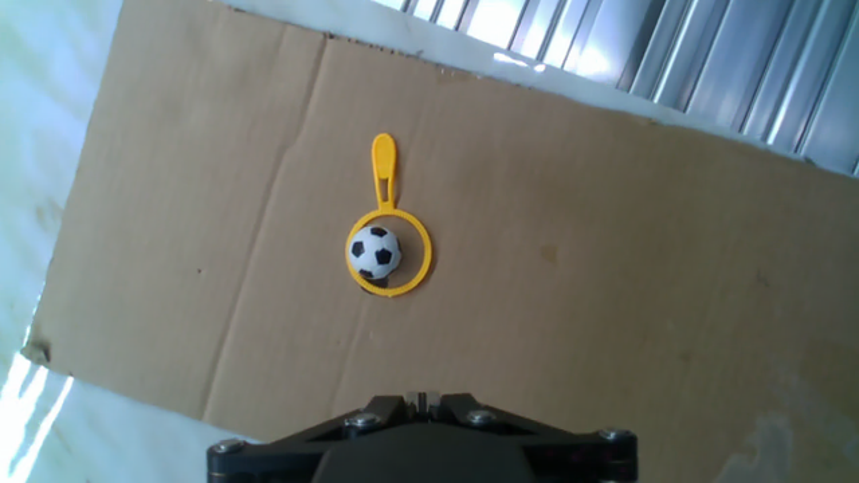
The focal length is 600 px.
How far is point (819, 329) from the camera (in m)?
0.397
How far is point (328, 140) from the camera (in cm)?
42.3
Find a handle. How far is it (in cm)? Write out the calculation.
Position in the image: (383, 142)
Edges: (383, 133), (383, 208)
Apparent size = 208 - 133 = 75 px
True size ~ 5.2 cm
Distance from the camera = focal length * true size / apparent size = 600 * 5.2 / 75 = 41.6 cm
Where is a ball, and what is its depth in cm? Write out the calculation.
Position in the image: (373, 243)
Edges: (356, 270), (393, 233)
Apparent size = sqrt((393 - 356)**2 + (270 - 233)**2) = 52 px
True size ~ 3.4 cm
Distance from the camera = focal length * true size / apparent size = 600 * 3.4 / 52 = 39.2 cm
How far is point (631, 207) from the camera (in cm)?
40.6
